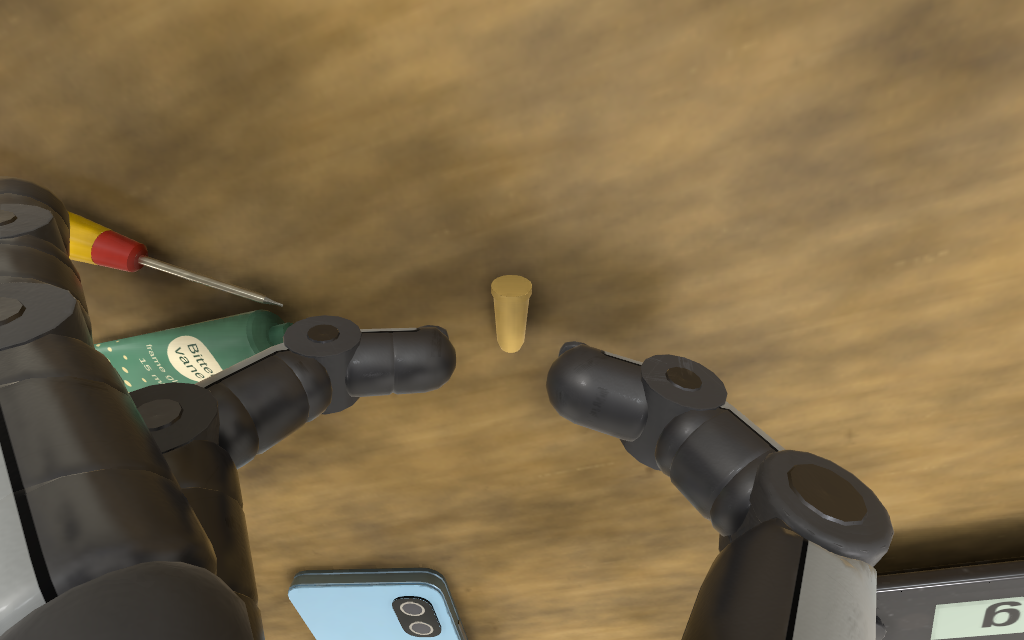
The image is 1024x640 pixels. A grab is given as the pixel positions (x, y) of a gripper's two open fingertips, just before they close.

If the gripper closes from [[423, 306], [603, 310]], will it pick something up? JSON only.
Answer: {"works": true}

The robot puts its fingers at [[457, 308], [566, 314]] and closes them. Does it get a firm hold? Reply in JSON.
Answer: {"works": true}

